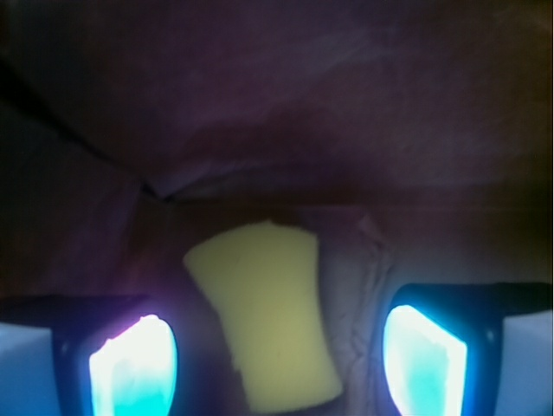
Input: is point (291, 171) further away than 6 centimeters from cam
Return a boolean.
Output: true
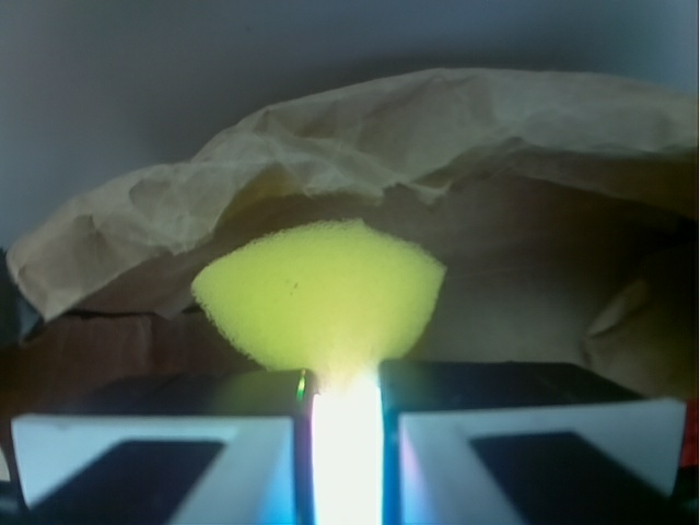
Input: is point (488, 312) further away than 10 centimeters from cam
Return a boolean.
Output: true
